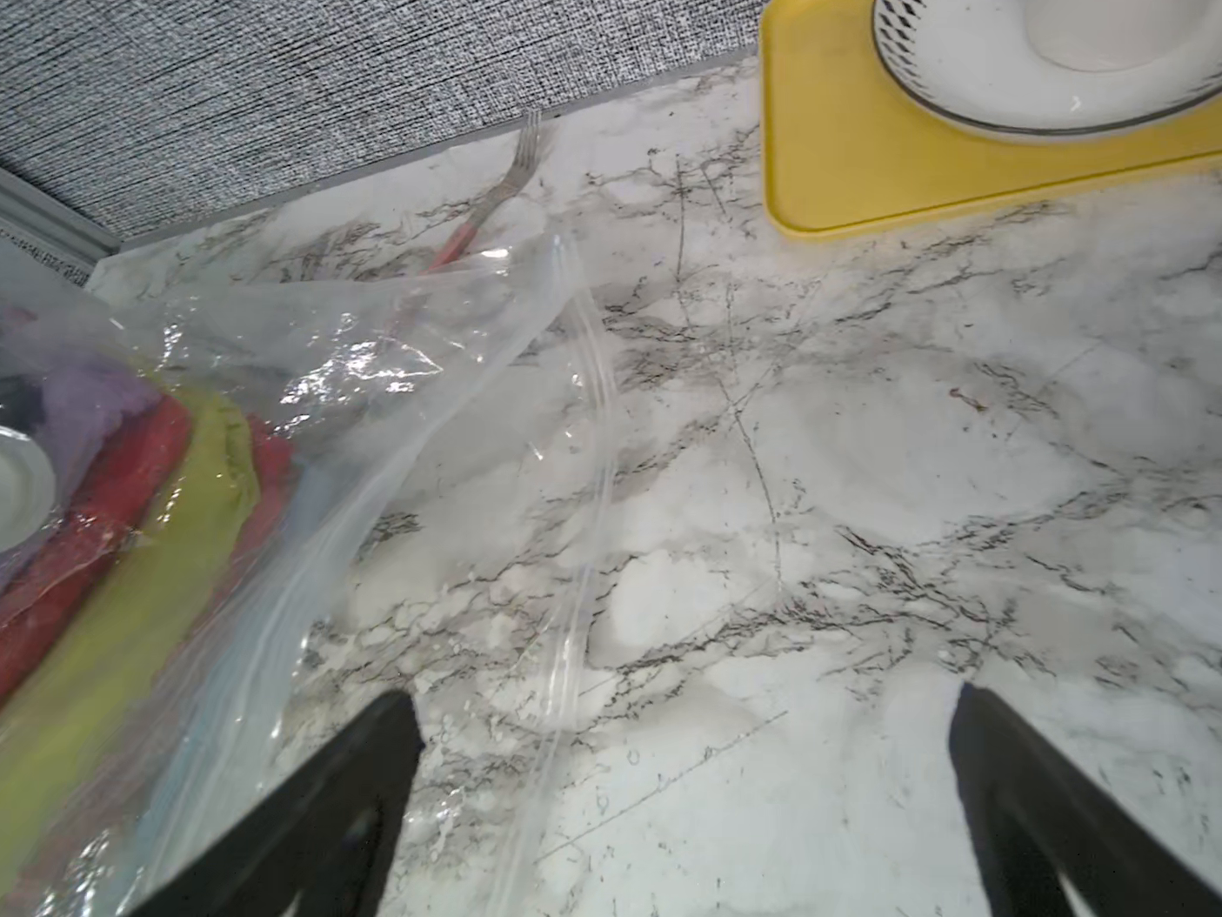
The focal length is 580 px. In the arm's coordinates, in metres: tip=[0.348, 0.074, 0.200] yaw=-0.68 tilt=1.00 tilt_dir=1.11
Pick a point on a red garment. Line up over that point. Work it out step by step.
Red garment: at (3, 649)
Spot straight below the gripper: (830, 739)
Offset right in the image ≈ -0.350 m
Offset up in the image ≈ 0.028 m
Image right, in the arm's axes = (cos(yaw), sin(yaw)) = (cos(-0.68), sin(-0.68)) = (0.778, -0.629)
Image up, in the arm's axes = (-sin(yaw), cos(yaw)) = (0.629, 0.778)
Move = offset right * image right + offset up * image up = -0.350 * (0.778, -0.629) + 0.028 * (0.629, 0.778) = (-0.255, 0.242) m
New position = tip + move = (0.348, 0.074) + (-0.255, 0.242) = (0.093, 0.316) m
Distance to move = sqrt((-0.255)^2 + 0.242^2) = 0.352 m
Lined up before moving (within 0.02 m)? 0.352 >= 0.02, so no
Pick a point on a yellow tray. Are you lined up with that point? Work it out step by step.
Yellow tray: at (866, 163)
Spot straight below the gripper: (830, 739)
Offset right in the image ≈ 0.056 m
Offset up in the image ≈ 0.293 m
Image right, in the arm's axes = (cos(yaw), sin(yaw)) = (cos(-0.68), sin(-0.68)) = (0.778, -0.629)
Image up, in the arm's axes = (-sin(yaw), cos(yaw)) = (0.629, 0.778)
Move = offset right * image right + offset up * image up = 0.056 * (0.778, -0.629) + 0.293 * (0.629, 0.778) = (0.228, 0.193) m
New position = tip + move = (0.348, 0.074) + (0.228, 0.193) = (0.576, 0.267) m
Distance to move = sqrt(0.228^2 + 0.193^2) = 0.299 m
Lined up (within 0.02 m)? 0.299 >= 0.02, so no
